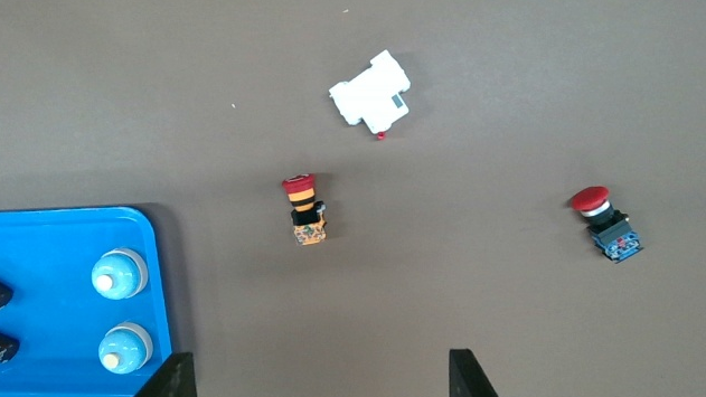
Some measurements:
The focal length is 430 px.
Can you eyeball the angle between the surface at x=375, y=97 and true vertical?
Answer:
Roughly 89°.
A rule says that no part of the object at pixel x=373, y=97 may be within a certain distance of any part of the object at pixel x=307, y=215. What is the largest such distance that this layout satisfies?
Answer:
Roughly 7.1cm.
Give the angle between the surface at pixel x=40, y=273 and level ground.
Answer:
Roughly 0°.
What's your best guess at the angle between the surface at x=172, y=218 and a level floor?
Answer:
Roughly 0°.
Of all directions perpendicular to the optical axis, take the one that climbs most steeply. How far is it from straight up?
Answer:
Roughly 77°.
